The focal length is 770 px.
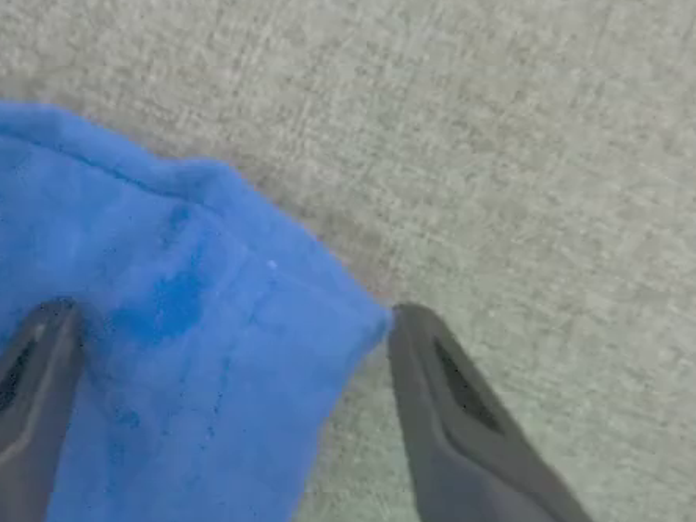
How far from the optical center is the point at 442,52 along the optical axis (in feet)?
0.370

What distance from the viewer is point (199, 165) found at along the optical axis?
3.89 inches

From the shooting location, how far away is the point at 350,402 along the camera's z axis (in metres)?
0.108

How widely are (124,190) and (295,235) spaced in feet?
0.075

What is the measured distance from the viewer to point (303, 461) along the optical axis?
0.345 ft

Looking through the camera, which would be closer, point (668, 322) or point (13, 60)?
point (13, 60)

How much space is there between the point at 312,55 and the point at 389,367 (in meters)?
0.044

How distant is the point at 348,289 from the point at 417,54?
34mm

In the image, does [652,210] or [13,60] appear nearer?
[13,60]

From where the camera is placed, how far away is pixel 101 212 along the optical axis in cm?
9.5

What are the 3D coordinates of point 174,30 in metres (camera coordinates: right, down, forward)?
(-0.023, -0.030, 0.100)

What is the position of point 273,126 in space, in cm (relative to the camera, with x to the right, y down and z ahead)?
(-1.0, -1.8, 10.4)

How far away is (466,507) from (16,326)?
59 mm

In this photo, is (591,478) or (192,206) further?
(591,478)

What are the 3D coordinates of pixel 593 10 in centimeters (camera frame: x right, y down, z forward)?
(3.6, -3.7, 12.1)

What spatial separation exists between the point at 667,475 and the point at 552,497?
0.196ft

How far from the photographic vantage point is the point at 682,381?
0.129 metres

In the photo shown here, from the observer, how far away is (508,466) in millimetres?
83

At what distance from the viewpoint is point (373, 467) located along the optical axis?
0.366 ft

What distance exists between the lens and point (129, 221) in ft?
0.316

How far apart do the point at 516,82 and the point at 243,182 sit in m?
0.044
